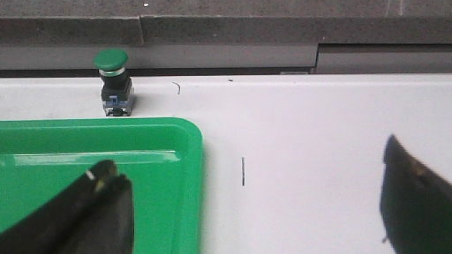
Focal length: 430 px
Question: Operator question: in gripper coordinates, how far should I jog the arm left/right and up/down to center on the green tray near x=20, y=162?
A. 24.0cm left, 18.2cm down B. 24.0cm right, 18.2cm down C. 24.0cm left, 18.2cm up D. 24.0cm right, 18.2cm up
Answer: A

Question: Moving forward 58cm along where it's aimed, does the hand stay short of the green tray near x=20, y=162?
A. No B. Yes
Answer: A

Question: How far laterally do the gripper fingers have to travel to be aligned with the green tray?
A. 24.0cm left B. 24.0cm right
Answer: A

